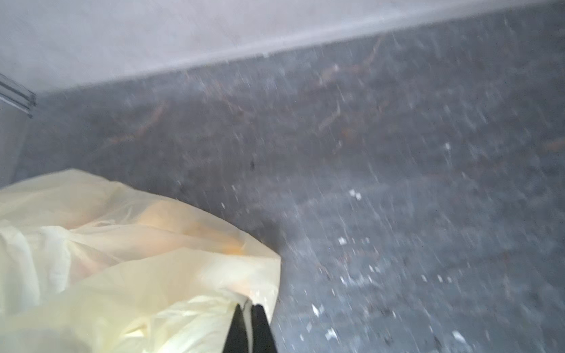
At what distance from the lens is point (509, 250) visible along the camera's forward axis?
24.5 cm

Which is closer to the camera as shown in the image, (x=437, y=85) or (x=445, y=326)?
(x=445, y=326)

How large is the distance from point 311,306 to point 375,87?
0.861 feet

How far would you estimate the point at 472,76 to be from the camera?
29.9 cm

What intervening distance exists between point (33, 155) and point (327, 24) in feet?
1.89

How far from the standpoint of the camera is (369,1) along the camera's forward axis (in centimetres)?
32.3

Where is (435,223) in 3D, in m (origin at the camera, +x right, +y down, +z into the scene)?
(0.156, 0.046, 0.259)

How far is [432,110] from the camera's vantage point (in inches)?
11.58

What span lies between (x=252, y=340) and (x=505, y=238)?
0.28m

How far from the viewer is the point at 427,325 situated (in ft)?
0.77

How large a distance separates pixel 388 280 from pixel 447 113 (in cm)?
19.1

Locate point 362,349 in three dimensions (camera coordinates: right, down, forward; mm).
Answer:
(78, 161, 234)

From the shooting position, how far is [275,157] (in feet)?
1.00

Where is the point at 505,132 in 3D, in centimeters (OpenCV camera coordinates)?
(23.2, -4.3, 27.6)

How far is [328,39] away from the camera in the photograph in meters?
0.35

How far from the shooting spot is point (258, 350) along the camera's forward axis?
65 mm

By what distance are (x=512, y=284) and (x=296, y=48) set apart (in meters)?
0.35

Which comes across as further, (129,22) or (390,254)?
(129,22)

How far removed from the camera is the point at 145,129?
1.159ft

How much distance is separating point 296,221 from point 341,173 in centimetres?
7.7

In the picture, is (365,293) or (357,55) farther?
(357,55)
